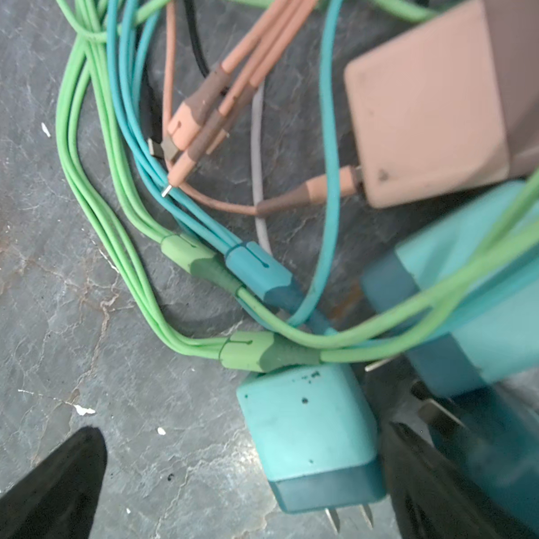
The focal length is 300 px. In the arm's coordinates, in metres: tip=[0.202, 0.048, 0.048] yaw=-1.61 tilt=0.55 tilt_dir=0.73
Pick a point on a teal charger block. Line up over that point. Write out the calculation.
Teal charger block: at (307, 412)
Where the gripper would land: (250, 420)
Offset right in the image ~ 0.020 m
Offset up in the image ~ 0.007 m
Image right, in the arm's axes = (cos(yaw), sin(yaw)) = (cos(-1.61), sin(-1.61)) = (-0.039, -0.999)
Image up, in the arm's axes = (-sin(yaw), cos(yaw)) = (0.999, -0.039)
Move = offset right * image right + offset up * image up = 0.020 * (-0.039, -0.999) + 0.007 * (0.999, -0.039) = (0.006, -0.020) m
Target = tip + move = (0.202, 0.048) + (0.006, -0.020) = (0.208, 0.028) m
Length of the move = sqrt(0.006**2 + (-0.020)**2) = 0.021 m
Lined up already (within 0.02 m)? 0.021 >= 0.02, so no
